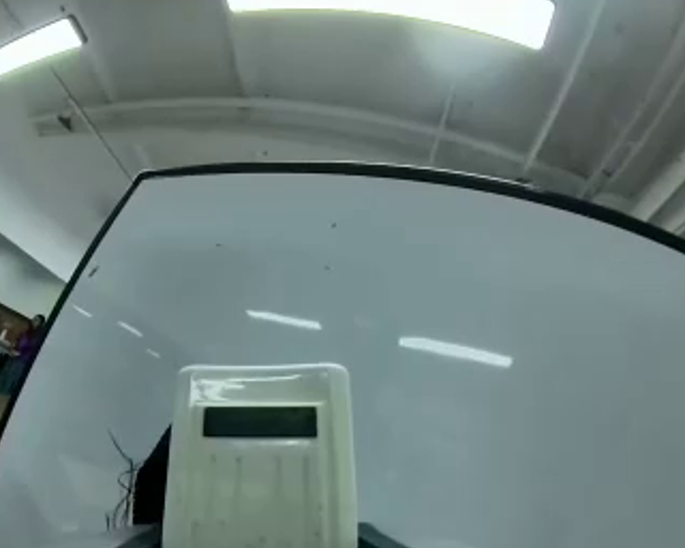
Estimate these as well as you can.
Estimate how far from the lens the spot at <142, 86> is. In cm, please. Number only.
263.5

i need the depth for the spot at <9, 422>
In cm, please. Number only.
27.8

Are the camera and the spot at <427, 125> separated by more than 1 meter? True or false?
true

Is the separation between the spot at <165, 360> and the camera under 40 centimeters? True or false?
true

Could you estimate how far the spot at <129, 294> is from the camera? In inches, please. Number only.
14.5

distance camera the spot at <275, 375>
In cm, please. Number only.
8.9

